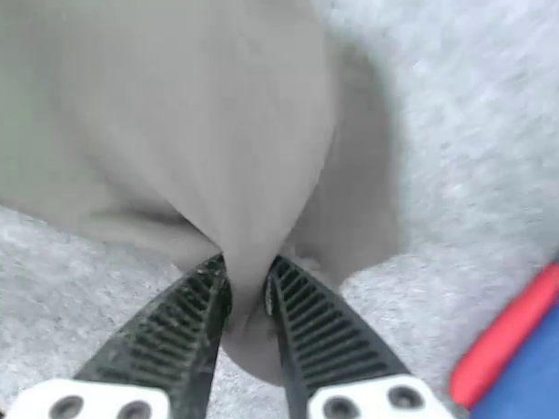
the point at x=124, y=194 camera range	189 mm
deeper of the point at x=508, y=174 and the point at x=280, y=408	the point at x=280, y=408
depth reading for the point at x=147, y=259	236 mm
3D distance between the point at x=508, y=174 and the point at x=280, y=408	195 mm
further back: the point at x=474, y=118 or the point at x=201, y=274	the point at x=474, y=118
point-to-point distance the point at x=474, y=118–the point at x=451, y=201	44 mm
